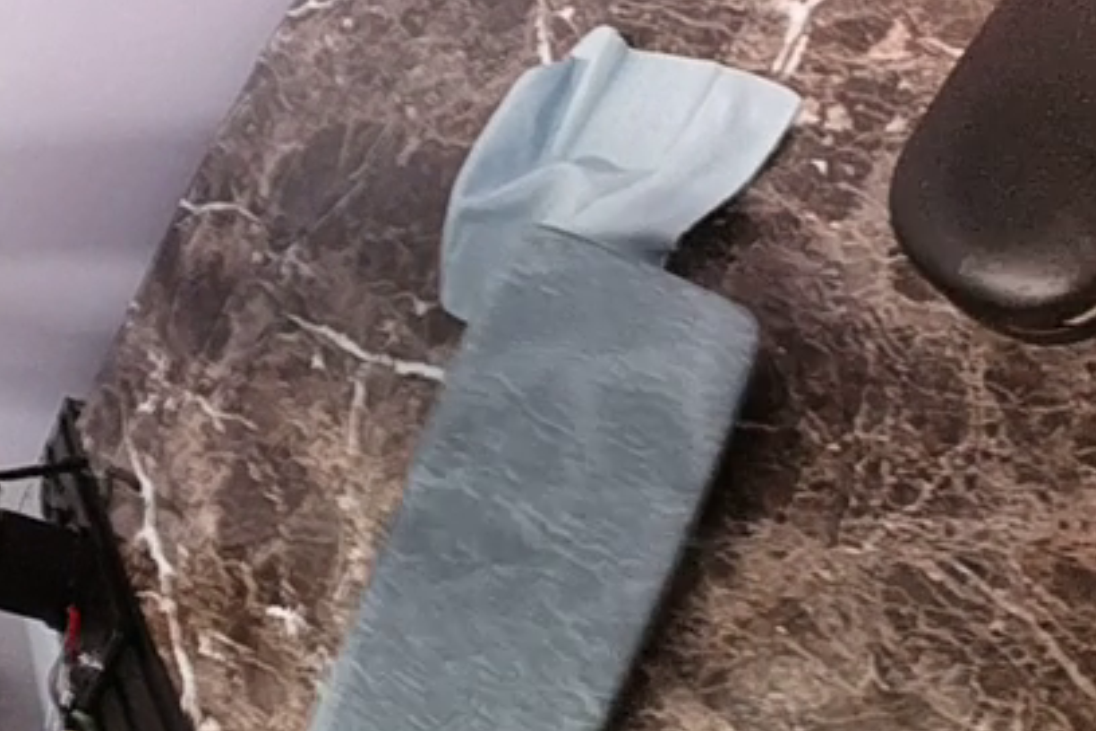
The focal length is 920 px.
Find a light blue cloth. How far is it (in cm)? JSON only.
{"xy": [616, 143], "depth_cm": 30.5}
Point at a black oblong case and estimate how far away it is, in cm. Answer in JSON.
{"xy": [1075, 130], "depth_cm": 15.1}
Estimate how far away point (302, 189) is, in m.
0.49
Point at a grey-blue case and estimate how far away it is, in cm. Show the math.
Position in the image: (581, 420)
Edges: (399, 513), (654, 613)
Apparent size = sqrt((654 - 399)^2 + (613 - 513)^2) = 274 px
Real size: about 6.4 cm
Depth = focal length * real size / apparent size = 920 * 6.4 / 274 = 21.5 cm
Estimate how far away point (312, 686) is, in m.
0.34
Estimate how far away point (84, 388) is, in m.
0.71
